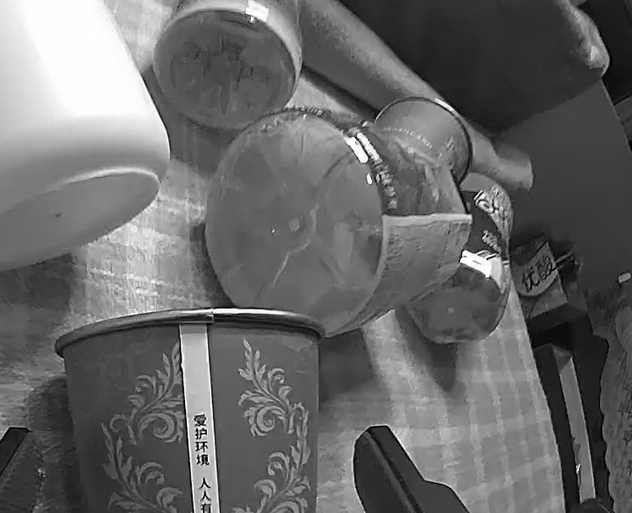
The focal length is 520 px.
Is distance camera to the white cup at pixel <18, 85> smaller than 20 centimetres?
Yes.

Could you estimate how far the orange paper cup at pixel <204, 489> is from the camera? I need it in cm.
Approx. 9.7 centimetres.

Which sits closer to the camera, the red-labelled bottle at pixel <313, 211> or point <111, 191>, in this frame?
Point <111, 191>.

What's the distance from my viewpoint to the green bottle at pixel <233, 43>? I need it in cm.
Approx. 20.6 centimetres.

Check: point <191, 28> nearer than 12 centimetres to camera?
No.

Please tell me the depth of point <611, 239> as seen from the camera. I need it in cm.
Approx. 84.1 centimetres.

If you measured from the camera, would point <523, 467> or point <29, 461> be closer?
Point <29, 461>.

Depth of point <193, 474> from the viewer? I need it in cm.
Approx. 9.7 centimetres.

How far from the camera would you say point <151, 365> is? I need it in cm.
Approx. 10.1 centimetres.

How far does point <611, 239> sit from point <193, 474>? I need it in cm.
Approx. 94.2 centimetres.

